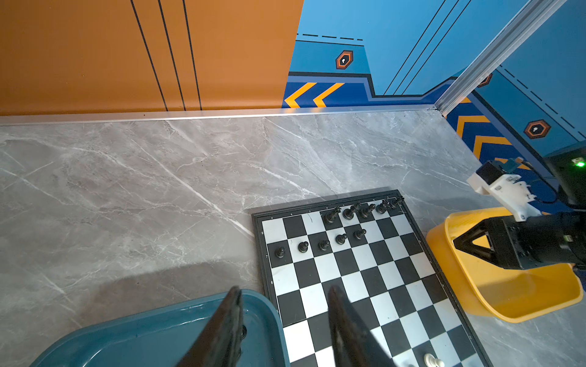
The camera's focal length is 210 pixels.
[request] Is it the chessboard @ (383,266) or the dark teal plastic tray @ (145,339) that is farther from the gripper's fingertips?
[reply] The chessboard.
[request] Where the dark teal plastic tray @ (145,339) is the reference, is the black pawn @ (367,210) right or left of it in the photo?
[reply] Right.
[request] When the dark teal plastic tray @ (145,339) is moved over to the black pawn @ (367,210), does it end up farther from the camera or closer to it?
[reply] Farther.
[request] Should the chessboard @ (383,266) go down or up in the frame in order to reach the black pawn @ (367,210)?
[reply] Up.
